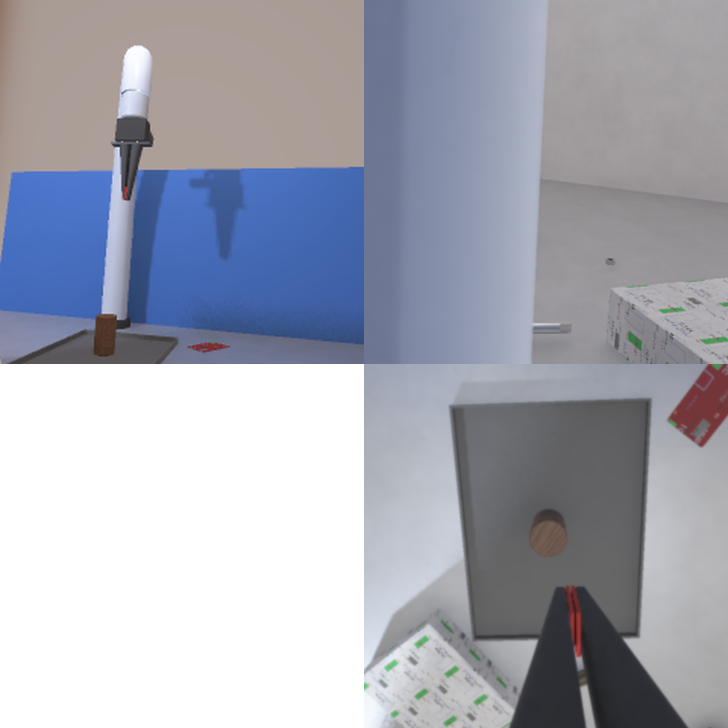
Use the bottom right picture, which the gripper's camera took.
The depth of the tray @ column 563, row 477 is 439 mm.
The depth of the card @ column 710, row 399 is 416 mm.
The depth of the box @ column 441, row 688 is 471 mm.
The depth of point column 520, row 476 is 439 mm.
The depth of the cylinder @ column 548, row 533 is 386 mm.
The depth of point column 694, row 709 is 528 mm.
